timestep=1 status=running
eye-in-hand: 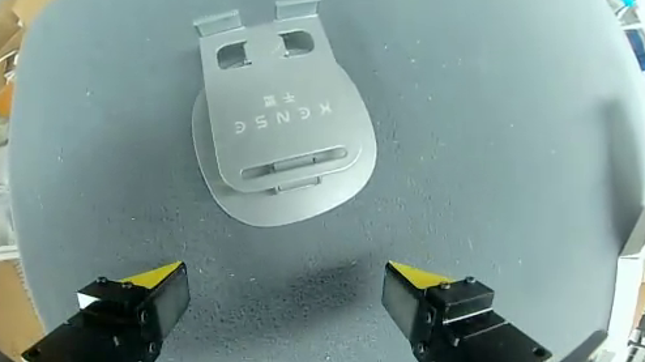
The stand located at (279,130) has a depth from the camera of 4.3 inches.
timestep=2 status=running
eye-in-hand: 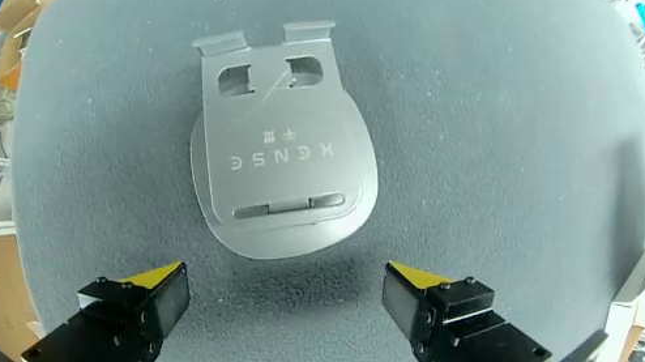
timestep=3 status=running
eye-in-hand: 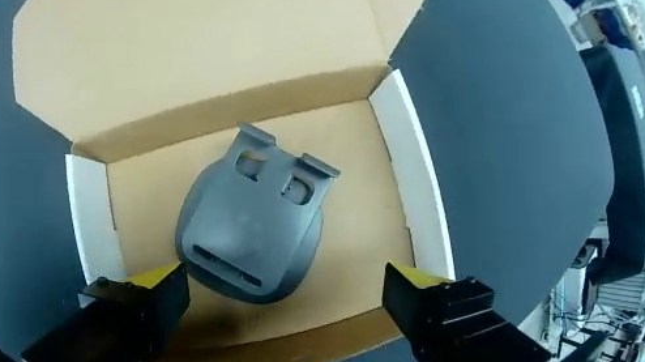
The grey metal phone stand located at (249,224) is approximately 3.3 inches in width.
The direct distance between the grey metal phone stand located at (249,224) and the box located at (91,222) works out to 3.8 inches.
